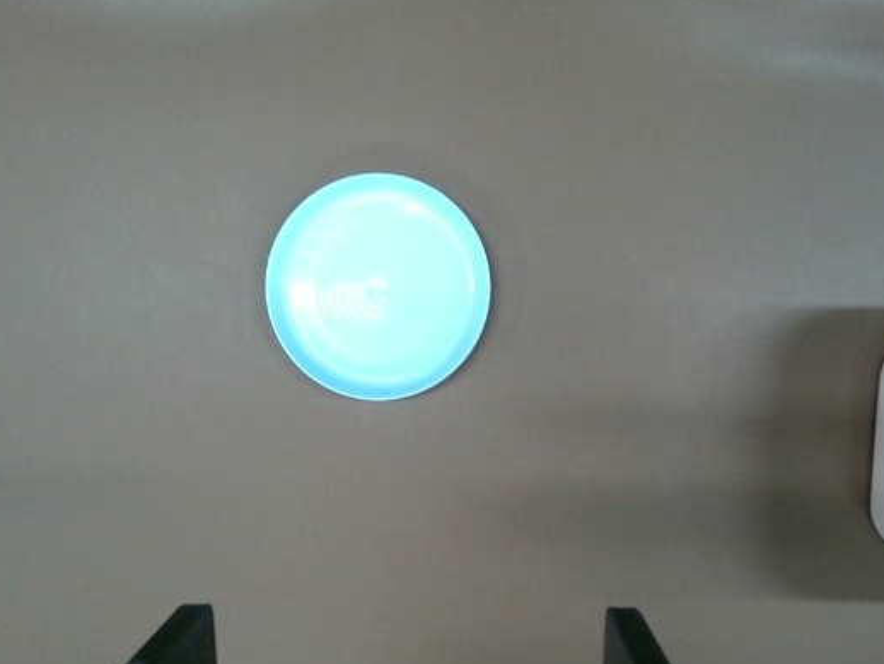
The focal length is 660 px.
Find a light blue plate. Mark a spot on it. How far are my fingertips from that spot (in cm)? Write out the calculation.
Where the fingertips would meet: at (409, 644), depth ≈ 16.4 cm
Light blue plate: at (379, 275), depth ≈ 55.2 cm
Ahead = object depth - fingertip depth = 55.2 - 16.4 = 38.8 cm
Right of the fingertips ≈ -4.9 cm
Down from the fingertips ≈ -16.1 cm
Total distance = √(ahead² + right² + down²) = √(38.8² + (-4.9)² + (-16.1)²) = 42.3 cm
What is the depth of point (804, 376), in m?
0.57
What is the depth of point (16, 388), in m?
0.57
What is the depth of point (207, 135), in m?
0.55
